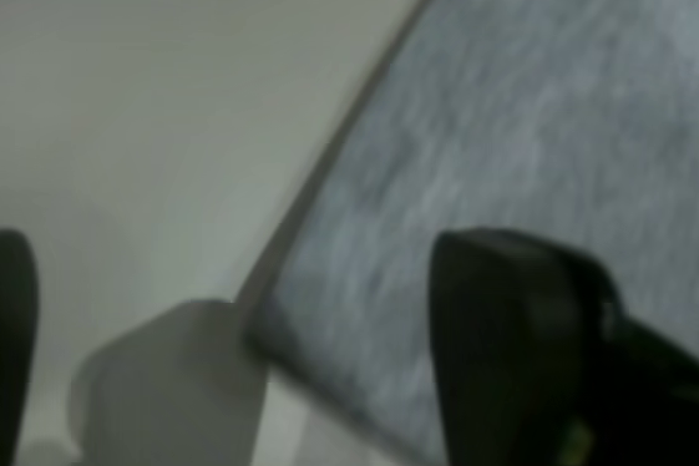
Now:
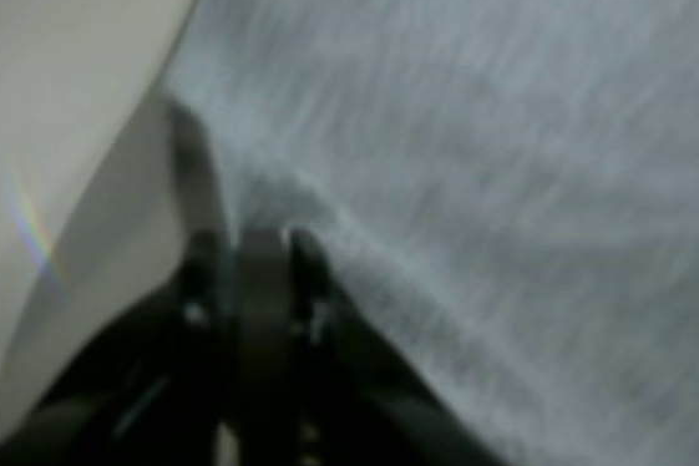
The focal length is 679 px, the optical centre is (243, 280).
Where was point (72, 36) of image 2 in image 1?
out of view
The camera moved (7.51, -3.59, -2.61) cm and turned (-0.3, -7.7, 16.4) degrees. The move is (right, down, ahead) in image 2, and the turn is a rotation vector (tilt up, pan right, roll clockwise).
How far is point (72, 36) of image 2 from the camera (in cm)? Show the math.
Match in image 1: out of view, so can't triangulate
Estimated depth ≈ 21.1 cm
